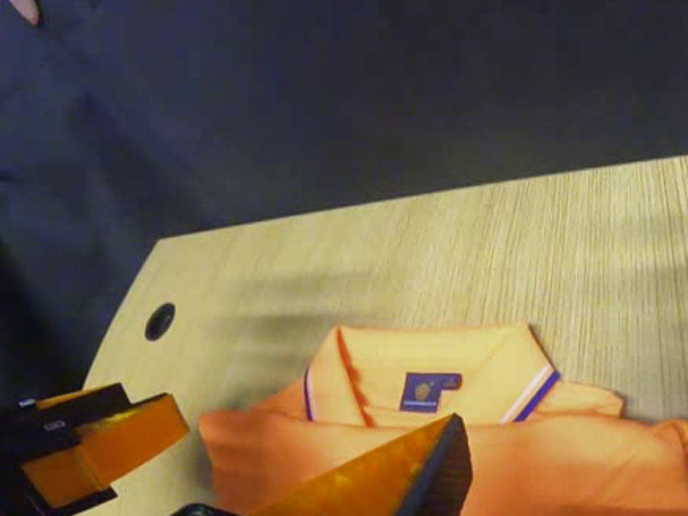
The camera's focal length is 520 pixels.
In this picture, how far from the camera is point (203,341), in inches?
19.1
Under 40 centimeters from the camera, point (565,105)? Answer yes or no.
yes
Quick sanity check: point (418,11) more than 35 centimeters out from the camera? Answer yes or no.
no
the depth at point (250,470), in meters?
0.327
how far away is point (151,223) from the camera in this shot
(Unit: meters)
0.682
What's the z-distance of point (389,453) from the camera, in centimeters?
13.6
